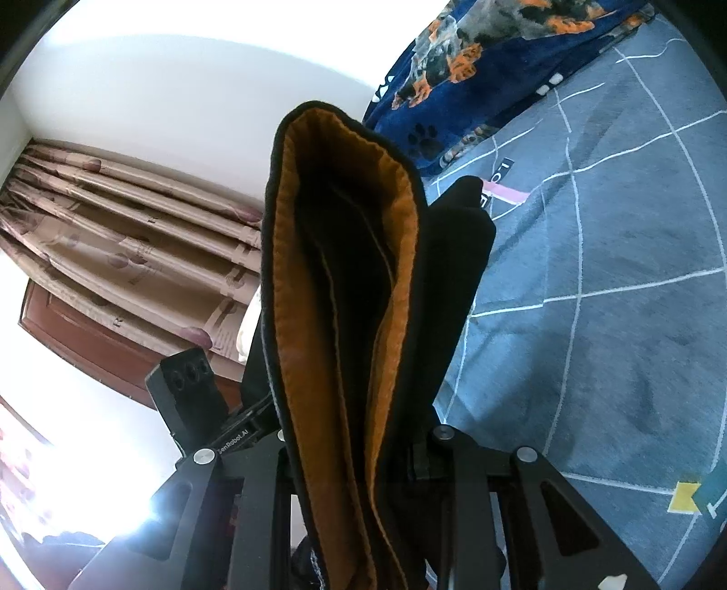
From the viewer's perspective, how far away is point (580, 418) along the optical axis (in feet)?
0.415

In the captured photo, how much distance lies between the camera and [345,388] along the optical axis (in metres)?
0.079

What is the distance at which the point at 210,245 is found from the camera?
95.8 centimetres

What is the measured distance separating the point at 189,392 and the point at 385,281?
0.755ft

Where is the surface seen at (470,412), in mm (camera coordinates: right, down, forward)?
(95, 91, 222)

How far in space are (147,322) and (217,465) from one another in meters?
1.173

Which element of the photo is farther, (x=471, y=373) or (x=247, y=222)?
(x=247, y=222)

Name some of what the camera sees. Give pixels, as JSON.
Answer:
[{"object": "pants", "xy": [363, 290]}, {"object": "blue-grey checked bedsheet", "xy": [613, 272]}, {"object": "navy dog-print blanket", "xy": [490, 59]}]

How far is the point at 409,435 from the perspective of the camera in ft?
0.260

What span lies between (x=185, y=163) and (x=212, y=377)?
107.2 cm

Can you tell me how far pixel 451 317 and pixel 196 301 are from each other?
1154 millimetres

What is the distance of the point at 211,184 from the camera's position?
0.999m

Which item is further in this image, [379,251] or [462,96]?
[462,96]

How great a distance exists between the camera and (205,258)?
97.7 centimetres

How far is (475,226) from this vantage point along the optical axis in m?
0.084

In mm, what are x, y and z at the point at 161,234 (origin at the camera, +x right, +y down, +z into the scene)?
(-817, -305, 899)

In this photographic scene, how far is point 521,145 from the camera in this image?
0.253 m

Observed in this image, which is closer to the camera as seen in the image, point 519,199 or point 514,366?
point 514,366
